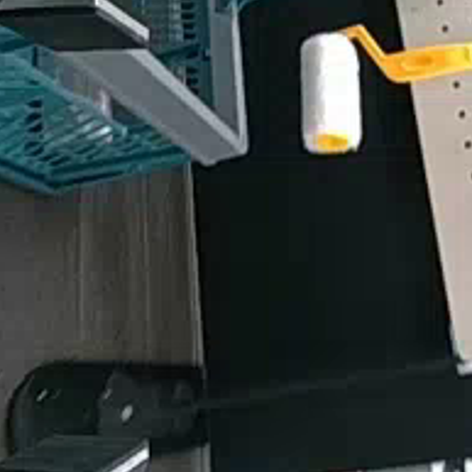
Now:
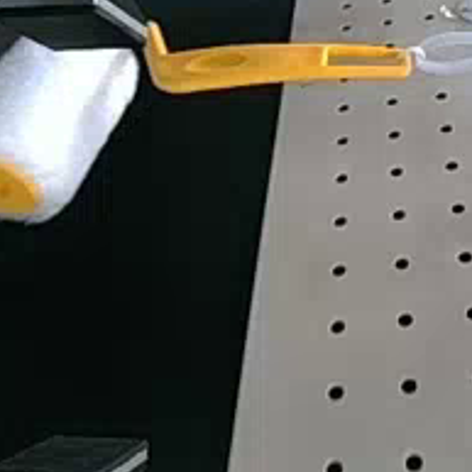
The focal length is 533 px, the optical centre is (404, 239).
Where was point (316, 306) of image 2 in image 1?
[460, 167]
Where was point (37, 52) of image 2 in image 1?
[329, 70]
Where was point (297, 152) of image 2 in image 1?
hidden
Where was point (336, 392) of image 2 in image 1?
out of view
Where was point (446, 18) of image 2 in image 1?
out of view
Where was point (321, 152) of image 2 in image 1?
hidden
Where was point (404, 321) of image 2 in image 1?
out of view
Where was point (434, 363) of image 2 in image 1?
out of view
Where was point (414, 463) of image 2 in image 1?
out of view
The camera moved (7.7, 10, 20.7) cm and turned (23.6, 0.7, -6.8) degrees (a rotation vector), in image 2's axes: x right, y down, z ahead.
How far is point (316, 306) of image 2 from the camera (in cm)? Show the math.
In image 1: (460, 167)
Lens distortion: small
Corrected for the turn = (460, 167) rotated by (-23.6, -0.7, 6.8) degrees = (450, 397)
Disparity in x = 450 - 316 = 134 px
Pixels from centre = 450 - 404 = 46 px
Depth = (focal length * move right - pixels from centre * move ahead) / disparity = (533 * 7.7 - 46 * 20.7) / 134 = (4104.1 - 952.2) / 134 = 3151.9 / 134 = 23.5 cm
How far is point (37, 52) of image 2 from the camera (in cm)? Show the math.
In image 1: (329, 70)
Lens distortion: small
Corrected for the turn = (329, 70) rotated by (-23.6, -0.7, 6.8) degrees = (333, 287)
Disparity in x = 333 - 37 = 296 px
Pixels from centre = 333 - 404 = -71 px
Depth = (focal length * move right - pixels from centre * move ahead) / disparity = (533 * 7.7 - (-71) * 20.7) / 296 = (4104.1 - (-1469.7)) / 296 = 5573.8 / 296 = 18.8 cm
